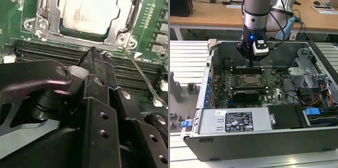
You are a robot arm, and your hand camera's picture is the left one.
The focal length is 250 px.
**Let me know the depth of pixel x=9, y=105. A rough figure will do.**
9 cm.

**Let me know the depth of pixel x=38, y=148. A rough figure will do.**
7 cm.

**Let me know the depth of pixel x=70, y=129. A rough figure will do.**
9 cm.

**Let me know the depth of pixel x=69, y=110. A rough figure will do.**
11 cm.

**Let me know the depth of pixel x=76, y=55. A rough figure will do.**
23 cm.

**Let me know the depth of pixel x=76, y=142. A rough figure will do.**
8 cm.

